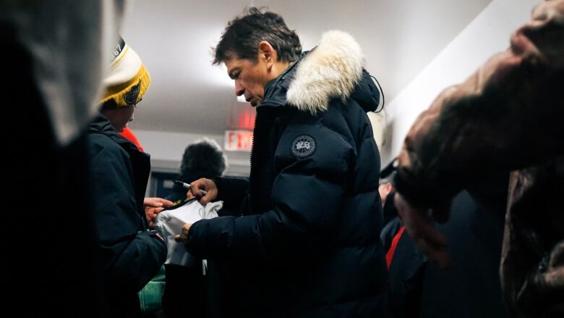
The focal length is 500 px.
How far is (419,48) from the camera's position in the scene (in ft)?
11.3

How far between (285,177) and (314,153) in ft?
0.26

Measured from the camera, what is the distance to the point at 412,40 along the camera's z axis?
3.36m

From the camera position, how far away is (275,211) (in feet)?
3.43

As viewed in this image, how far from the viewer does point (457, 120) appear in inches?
19.7

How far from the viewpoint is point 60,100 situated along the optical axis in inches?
10.8

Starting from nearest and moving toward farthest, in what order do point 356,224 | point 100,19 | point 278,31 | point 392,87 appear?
point 100,19 → point 356,224 → point 278,31 → point 392,87

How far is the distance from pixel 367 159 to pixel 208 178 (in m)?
0.70

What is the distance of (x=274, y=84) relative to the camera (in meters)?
1.22

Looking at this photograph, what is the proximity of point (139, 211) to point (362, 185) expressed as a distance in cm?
54

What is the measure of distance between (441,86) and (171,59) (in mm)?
2044

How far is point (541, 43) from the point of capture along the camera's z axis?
0.46 m

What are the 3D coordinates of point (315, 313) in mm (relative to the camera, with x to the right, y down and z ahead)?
(71, 326, 1058)

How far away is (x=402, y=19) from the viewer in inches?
121

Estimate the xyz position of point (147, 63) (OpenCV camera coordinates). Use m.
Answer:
(-1.07, -0.76, 4.01)

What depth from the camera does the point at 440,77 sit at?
134 inches

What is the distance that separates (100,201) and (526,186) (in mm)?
744

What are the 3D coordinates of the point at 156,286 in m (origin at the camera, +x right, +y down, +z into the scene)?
(-0.36, 0.37, 1.44)

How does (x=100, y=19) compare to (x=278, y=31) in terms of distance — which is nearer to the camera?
(x=100, y=19)

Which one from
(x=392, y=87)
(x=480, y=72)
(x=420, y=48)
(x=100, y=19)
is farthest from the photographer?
(x=392, y=87)

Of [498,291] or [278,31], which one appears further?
[278,31]

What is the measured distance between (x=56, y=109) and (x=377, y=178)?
38.3 inches

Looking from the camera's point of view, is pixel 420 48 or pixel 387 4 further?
pixel 420 48
